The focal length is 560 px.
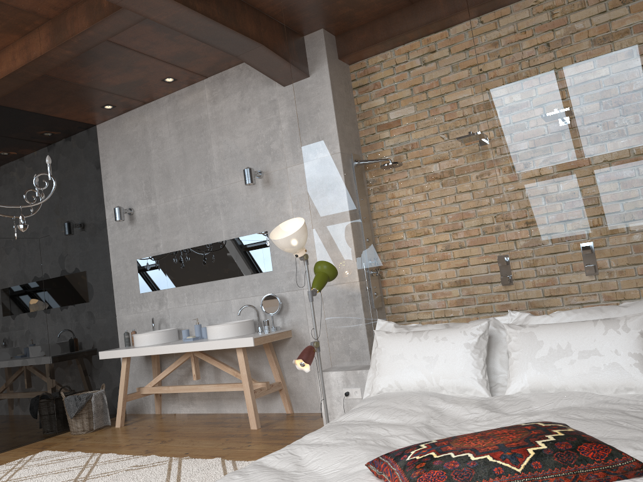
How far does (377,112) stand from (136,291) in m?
3.63

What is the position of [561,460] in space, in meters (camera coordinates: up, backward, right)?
(-0.64, -1.61, 0.69)

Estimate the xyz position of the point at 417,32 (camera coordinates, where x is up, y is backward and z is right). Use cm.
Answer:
(143, -380, 65)

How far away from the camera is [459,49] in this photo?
144 inches

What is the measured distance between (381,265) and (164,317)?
9.84ft

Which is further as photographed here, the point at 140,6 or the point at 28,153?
the point at 28,153

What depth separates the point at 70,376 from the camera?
19.0ft

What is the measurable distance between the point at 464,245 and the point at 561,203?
0.64m

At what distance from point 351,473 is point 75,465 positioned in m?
3.11

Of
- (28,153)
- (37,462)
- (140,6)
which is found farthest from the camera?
(28,153)

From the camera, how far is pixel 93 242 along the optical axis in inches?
248

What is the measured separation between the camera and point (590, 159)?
10.6ft

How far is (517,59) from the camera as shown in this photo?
3.46 m

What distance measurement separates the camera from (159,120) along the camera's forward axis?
602 cm

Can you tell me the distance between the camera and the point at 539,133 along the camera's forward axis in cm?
338

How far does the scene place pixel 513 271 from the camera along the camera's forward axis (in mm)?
3461

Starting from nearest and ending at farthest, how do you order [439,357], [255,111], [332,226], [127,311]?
[439,357], [332,226], [255,111], [127,311]

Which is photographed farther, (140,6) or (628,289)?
(140,6)

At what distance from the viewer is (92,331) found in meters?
6.09

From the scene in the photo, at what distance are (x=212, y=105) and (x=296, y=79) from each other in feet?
5.20

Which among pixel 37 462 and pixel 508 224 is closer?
pixel 508 224

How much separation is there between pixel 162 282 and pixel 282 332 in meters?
1.72

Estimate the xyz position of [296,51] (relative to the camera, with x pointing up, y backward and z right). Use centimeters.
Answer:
(147, -432, -19)
